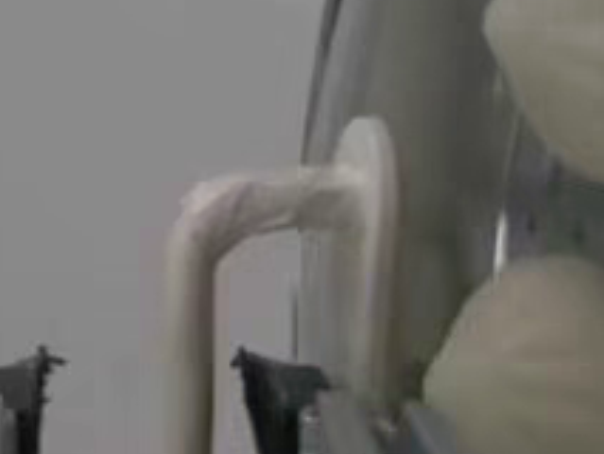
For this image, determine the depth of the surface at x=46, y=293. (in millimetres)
505 mm.
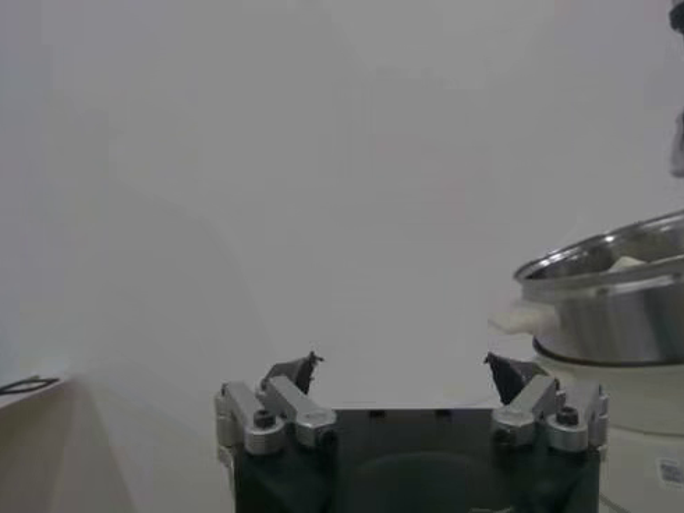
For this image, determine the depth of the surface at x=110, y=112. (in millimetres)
682 mm.
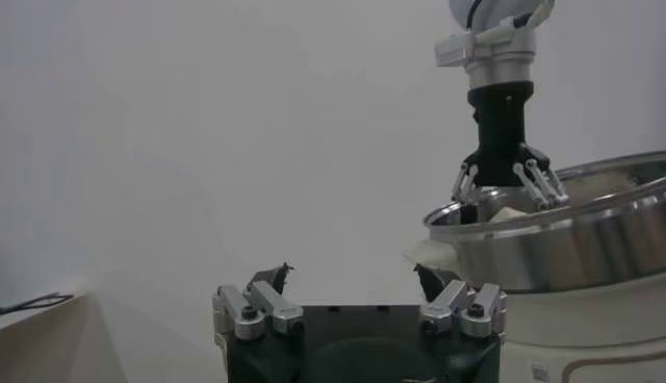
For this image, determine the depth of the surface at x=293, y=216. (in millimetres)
698 mm.
